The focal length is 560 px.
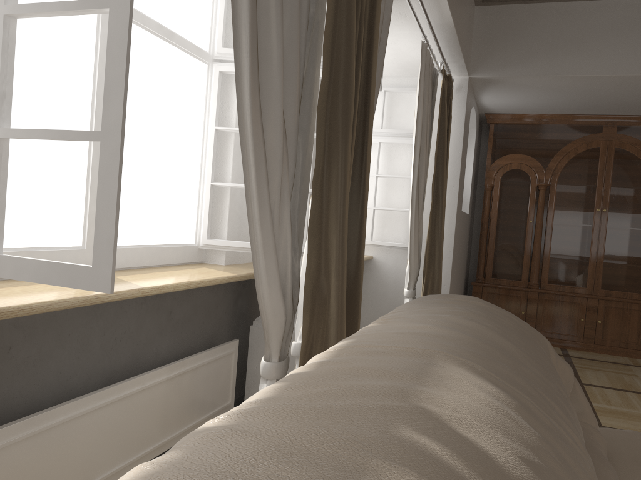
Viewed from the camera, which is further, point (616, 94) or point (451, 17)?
point (616, 94)

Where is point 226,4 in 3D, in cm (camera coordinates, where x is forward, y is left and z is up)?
(270, 46, 115)

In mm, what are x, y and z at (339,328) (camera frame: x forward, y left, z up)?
(1661, -57, -265)

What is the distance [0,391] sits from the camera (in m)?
1.59

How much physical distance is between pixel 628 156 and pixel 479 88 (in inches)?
69.5

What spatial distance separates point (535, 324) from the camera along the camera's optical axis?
18.2ft

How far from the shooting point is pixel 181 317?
8.03 feet

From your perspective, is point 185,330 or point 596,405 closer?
point 185,330

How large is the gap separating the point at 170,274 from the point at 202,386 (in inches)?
22.7

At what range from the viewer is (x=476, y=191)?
626cm

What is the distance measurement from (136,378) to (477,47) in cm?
366

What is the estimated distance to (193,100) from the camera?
2.72 metres

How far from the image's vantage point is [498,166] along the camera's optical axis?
571 cm

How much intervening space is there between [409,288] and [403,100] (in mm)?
1613

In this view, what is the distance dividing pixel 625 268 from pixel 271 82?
502 cm

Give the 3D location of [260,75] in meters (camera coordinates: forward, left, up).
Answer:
(1.42, 0.15, 0.42)

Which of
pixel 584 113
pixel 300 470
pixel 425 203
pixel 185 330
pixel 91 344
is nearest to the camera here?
pixel 300 470

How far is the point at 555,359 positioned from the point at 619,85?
376 cm

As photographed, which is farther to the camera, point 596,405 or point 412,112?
point 412,112

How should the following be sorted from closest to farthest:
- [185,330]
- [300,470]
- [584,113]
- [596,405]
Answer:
[300,470], [185,330], [596,405], [584,113]

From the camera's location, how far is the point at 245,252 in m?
2.98

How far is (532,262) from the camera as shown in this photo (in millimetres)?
5590

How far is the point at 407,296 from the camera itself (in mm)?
3978
